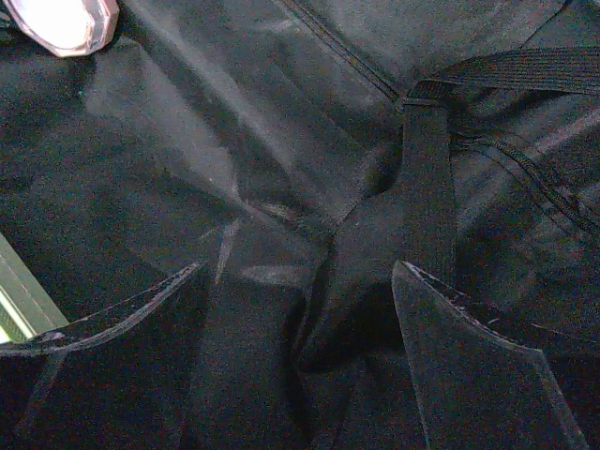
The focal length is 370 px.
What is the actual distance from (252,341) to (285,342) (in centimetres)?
1.9

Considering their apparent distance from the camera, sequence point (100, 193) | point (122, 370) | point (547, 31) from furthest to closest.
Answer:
point (100, 193)
point (547, 31)
point (122, 370)

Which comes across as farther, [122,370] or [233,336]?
[233,336]

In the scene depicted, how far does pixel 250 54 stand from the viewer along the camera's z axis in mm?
229

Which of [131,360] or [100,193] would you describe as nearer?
[131,360]

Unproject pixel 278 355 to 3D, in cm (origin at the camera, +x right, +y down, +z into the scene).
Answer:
(-1.3, 7.2, 20.2)

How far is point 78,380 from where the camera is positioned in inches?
2.46

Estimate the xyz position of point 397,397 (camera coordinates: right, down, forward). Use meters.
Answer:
(0.046, 0.083, 0.175)

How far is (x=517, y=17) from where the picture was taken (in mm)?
187

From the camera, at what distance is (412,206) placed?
0.178 metres

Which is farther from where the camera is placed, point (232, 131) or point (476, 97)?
point (232, 131)

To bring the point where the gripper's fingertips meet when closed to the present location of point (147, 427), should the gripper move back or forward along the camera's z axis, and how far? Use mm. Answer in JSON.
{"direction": "back", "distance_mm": 60}

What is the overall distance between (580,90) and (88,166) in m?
0.266

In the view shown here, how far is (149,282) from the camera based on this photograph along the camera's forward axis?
0.660ft

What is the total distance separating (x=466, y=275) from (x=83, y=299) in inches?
7.35

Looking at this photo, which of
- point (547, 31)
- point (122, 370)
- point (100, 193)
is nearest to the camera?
point (122, 370)

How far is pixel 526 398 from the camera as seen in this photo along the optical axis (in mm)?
60

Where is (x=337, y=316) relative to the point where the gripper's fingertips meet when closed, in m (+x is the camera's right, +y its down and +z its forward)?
(0.021, 0.033, 0.049)

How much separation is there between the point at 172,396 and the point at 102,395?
0.039 meters

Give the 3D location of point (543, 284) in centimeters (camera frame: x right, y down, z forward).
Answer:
(11.0, 2.7, 16.4)

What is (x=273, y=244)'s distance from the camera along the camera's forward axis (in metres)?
0.226

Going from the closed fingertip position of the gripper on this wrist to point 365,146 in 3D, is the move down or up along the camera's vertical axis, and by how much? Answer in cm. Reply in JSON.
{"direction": "up", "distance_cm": 6.3}

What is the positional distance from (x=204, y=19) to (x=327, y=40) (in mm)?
82

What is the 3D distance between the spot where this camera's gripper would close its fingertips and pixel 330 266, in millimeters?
60

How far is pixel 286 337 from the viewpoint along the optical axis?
20.8 cm

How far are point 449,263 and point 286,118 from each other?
0.126 metres

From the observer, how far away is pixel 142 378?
0.283 ft
